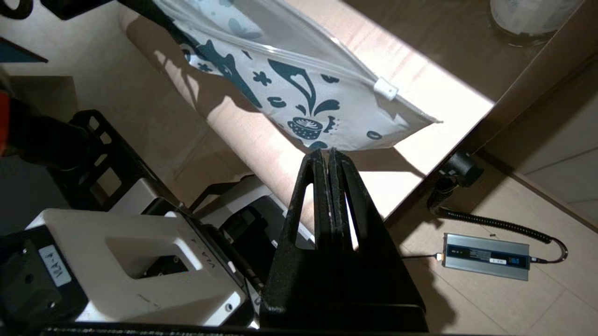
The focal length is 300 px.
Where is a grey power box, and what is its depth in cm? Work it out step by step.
Position in the image: (493, 257)
Endpoints: (483, 273), (488, 239)
Span in pixels = √((488 - 483)² + (273 - 239)²) = 34 px
Real span ≈ 10.3 cm
Depth = focal length · real span / span in pixels = 300 · 10.3 / 34 = 90.9 cm
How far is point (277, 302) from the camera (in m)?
0.07
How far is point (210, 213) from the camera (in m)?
0.95
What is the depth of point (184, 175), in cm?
129.4
